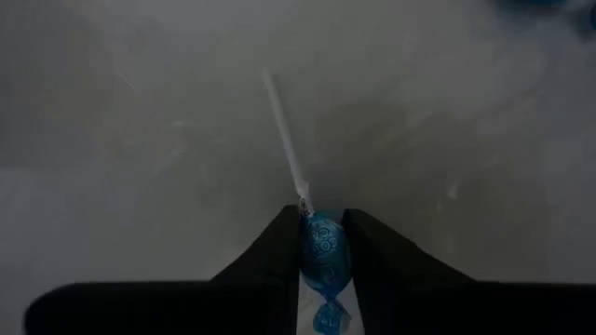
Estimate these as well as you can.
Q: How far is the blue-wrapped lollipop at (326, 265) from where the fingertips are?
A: Close to 0.024 meters.
